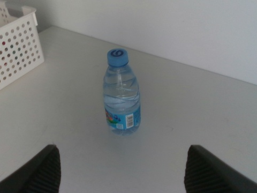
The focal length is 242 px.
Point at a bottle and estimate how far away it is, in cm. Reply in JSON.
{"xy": [122, 92], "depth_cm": 37.8}
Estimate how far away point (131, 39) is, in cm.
65.7
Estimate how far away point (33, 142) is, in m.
0.47
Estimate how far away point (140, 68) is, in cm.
63.1
